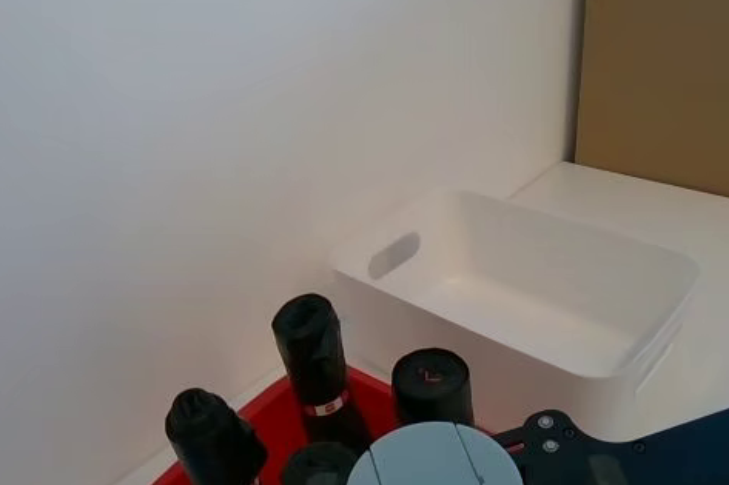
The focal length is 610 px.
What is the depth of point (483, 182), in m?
0.845
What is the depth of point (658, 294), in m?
0.565
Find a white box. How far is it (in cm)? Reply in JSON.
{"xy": [561, 310], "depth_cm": 64.9}
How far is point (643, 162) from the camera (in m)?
0.934
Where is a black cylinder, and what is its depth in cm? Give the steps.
Pixel: (430, 377)
Endpoints: (392, 387), (469, 387)
Size in pixels = 469 − 392 = 77 px
True size ≈ 4.5 cm
Depth = focal length × true size / size in pixels = 610 × 4.5 / 77 = 35.6 cm
